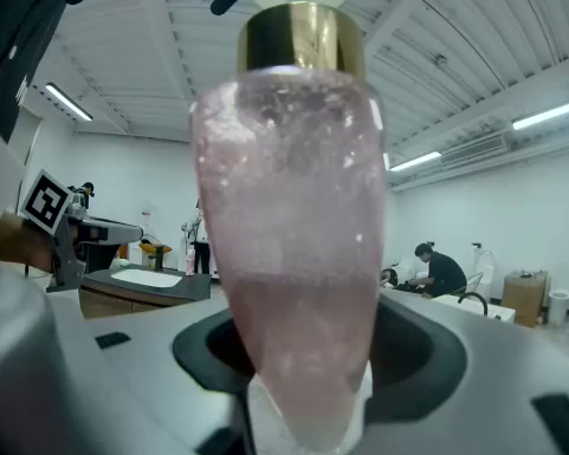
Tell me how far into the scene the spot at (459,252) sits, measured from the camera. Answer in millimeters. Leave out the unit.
2616
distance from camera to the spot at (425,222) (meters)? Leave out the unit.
3.534
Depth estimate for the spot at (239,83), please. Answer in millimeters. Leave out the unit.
98
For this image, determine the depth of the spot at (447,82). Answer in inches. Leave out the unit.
41.6
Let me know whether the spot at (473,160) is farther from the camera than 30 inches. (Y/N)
Y
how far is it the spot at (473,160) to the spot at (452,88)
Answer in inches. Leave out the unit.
65.8
